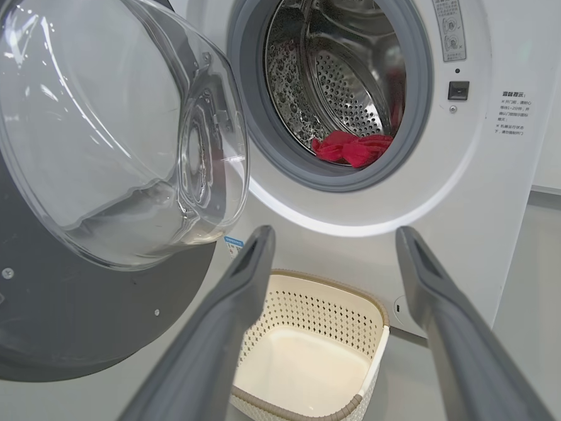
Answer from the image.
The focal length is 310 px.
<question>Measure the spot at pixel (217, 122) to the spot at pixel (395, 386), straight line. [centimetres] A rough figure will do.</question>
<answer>about 50 centimetres</answer>
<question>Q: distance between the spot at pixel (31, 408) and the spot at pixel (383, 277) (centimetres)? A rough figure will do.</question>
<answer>about 69 centimetres</answer>
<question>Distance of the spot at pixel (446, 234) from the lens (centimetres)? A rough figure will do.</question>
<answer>about 41 centimetres</answer>
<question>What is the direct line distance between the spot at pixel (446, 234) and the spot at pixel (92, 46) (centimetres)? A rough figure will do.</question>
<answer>about 43 centimetres</answer>
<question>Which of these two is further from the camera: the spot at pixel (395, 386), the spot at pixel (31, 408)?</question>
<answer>the spot at pixel (31, 408)</answer>
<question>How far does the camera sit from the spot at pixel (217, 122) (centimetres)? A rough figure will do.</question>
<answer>about 37 centimetres</answer>
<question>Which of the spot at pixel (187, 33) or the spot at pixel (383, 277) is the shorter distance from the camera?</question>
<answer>the spot at pixel (187, 33)</answer>
